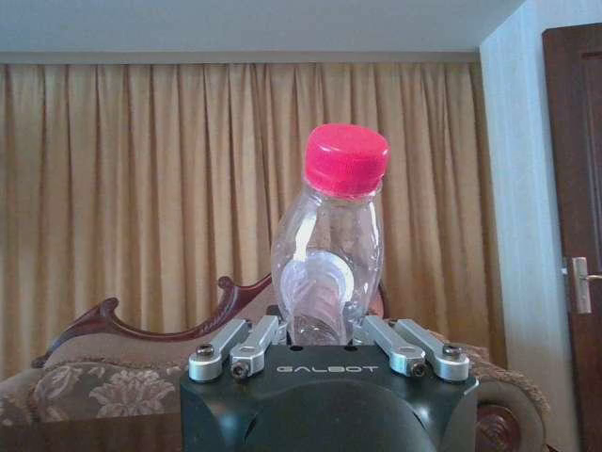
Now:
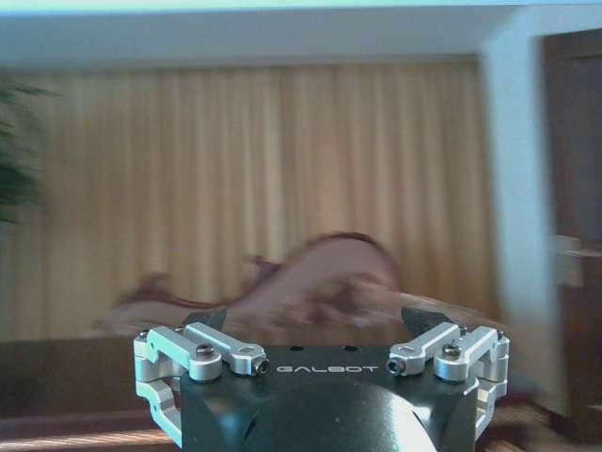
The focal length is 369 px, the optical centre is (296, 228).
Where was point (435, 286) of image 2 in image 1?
[429, 309]
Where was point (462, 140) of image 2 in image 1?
[456, 148]
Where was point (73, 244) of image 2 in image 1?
[14, 265]
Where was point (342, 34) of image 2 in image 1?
[325, 26]
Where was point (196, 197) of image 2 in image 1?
[159, 210]
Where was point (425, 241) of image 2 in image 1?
[417, 259]
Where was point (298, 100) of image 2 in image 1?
[276, 101]
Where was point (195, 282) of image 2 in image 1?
[157, 307]
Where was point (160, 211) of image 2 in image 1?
[117, 226]
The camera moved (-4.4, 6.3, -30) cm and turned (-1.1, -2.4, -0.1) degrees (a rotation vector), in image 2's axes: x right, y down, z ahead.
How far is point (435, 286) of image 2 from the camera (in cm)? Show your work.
Match in image 1: (429, 309)
Lens distortion: small
With the camera's turn undone = (429, 309) rotated by (1.1, 2.4, 0.1) degrees = (446, 303)
Disparity in y = 303 - 286 = 17 px
Pixels from centre = 303 - 228 = 75 px
Depth = (focal length * move down - pixels from centre * move ahead) / disparity = (369 * 6.3 - 75 * (-30)) / 17 = (2324.7 - (-2250)) / 17 = 4574.7 / 17 = 269.1 cm
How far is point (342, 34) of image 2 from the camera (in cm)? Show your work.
Match in image 1: (325, 26)
Lens distortion: small
With the camera's turn undone = (325, 26) rotated by (1.1, 2.4, 0.1) degrees = (341, 16)
Disparity in y = 16 - 34 = -18 px
Pixels from centre = 16 - 228 = -212 px
Depth = (focal length * move down - pixels from centre * move ahead) / disparity = (369 * 6.3 - (-212) * (-30)) / (-18) = (2324.7 - 6360) / (-18) = -4035.3 / (-18) = 224.2 cm
